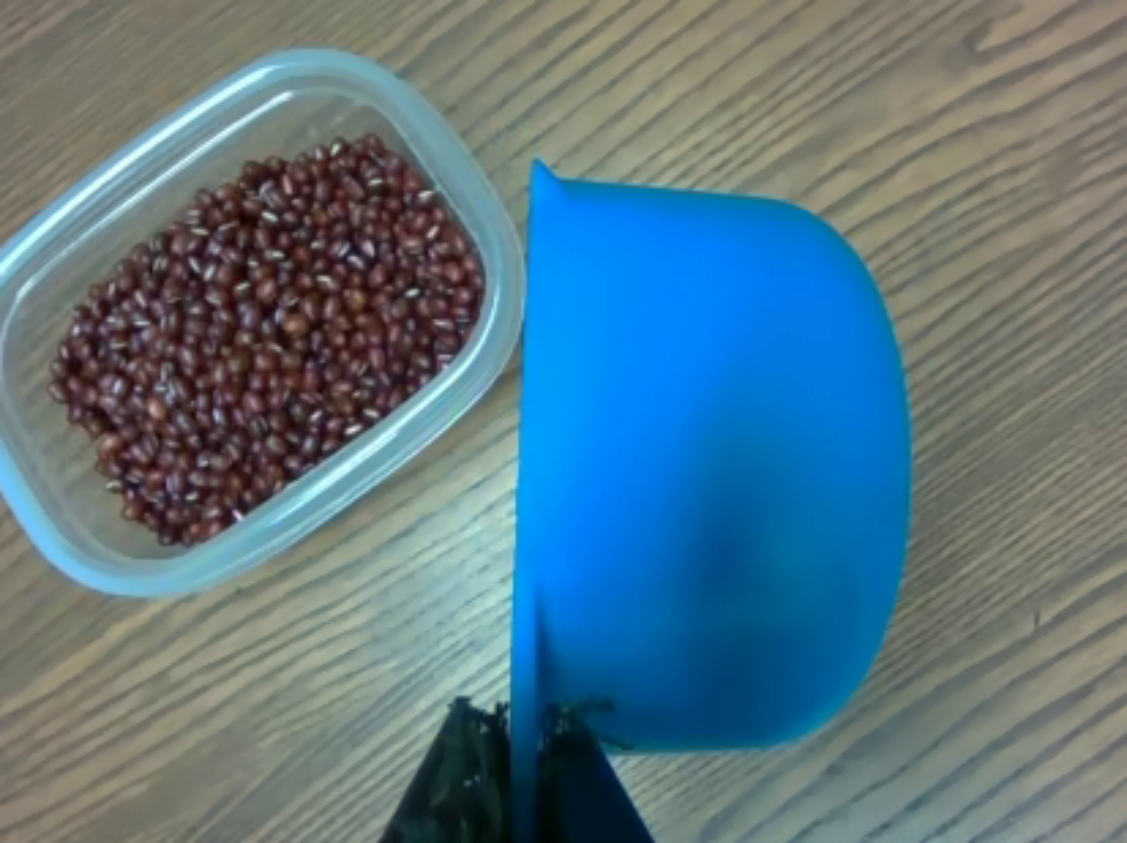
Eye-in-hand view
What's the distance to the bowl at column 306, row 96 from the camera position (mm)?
257

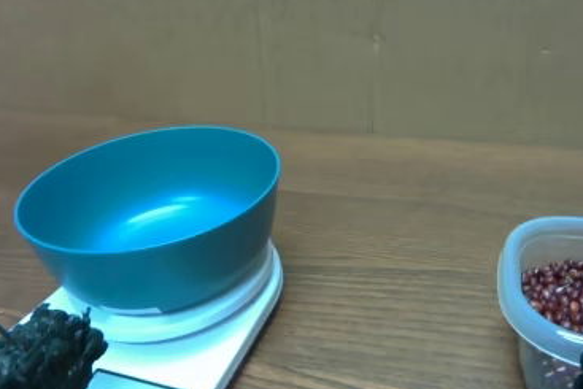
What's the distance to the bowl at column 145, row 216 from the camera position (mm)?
407

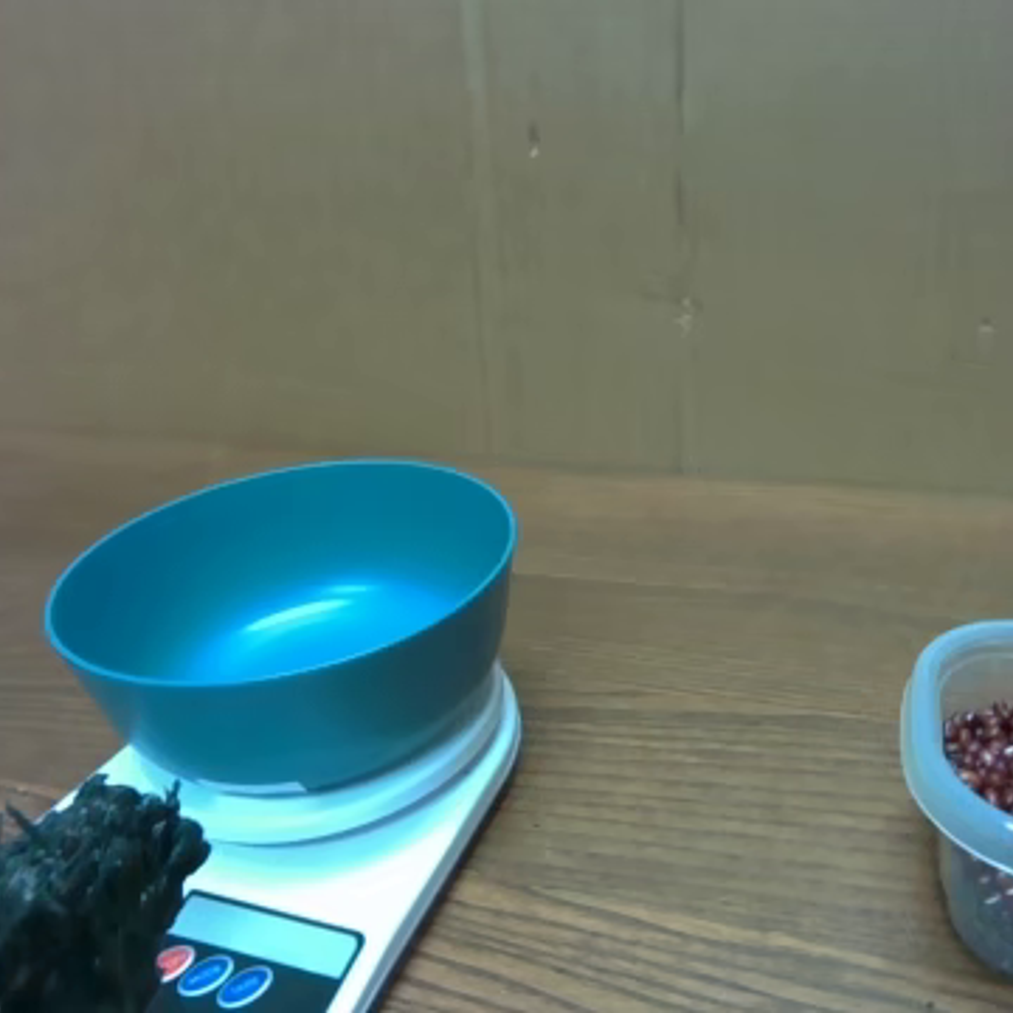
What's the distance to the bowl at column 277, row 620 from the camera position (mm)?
406

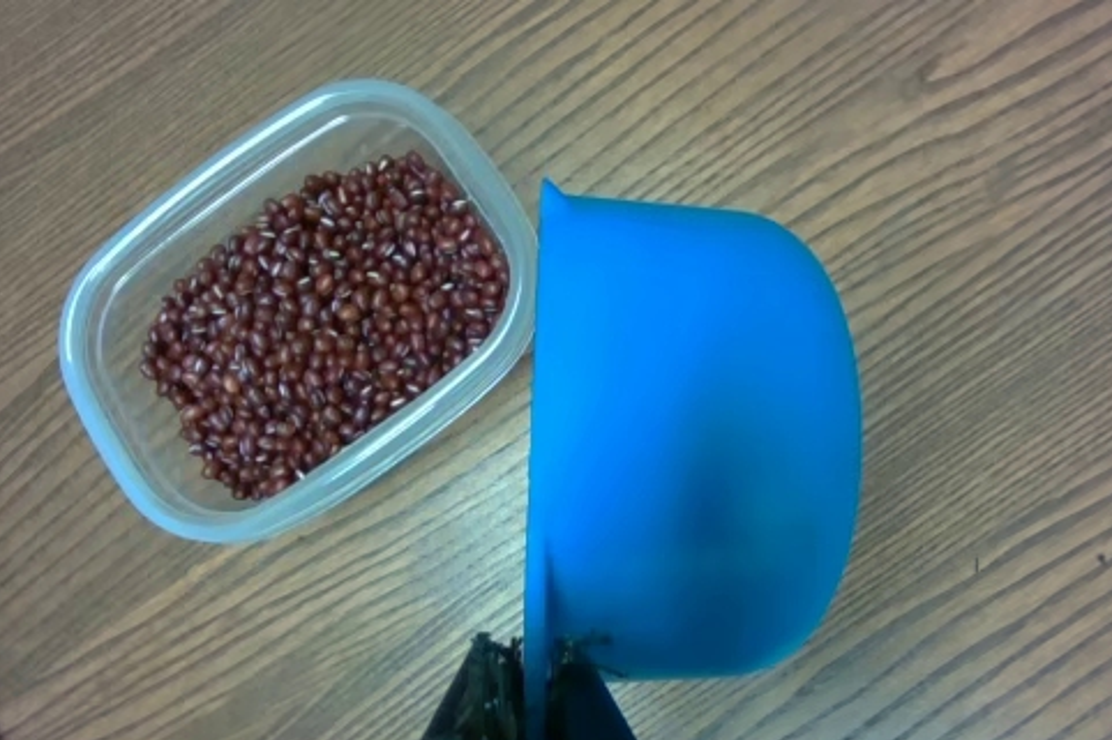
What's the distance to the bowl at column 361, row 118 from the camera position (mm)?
257

